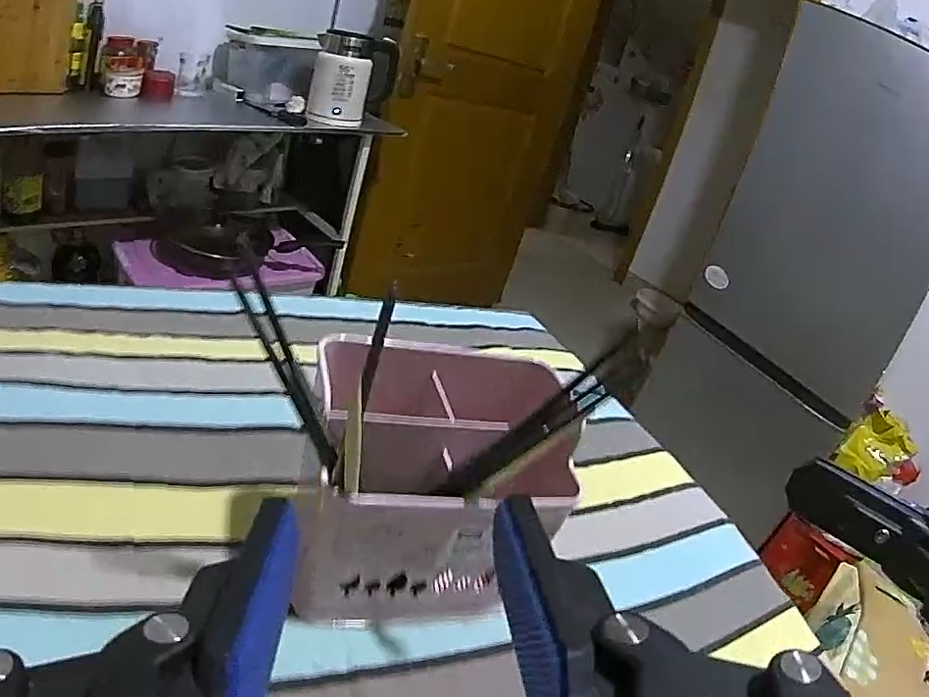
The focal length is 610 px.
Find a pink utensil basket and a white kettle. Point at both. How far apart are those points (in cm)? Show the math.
Pink utensil basket: at (381, 552), depth ≈ 30.4 cm
White kettle: at (343, 88), depth ≈ 134.7 cm
Gap in the image plane ≈ 75.4 cm
Depth gap = 134.7 − 30.4 = 104.3 cm
Total distance = √(gap in the image plane² + depth gap²) = √(75.4² + 104.3²) = 128.7 cm
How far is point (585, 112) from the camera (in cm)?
349.6
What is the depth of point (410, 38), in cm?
148.7
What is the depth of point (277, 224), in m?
1.772
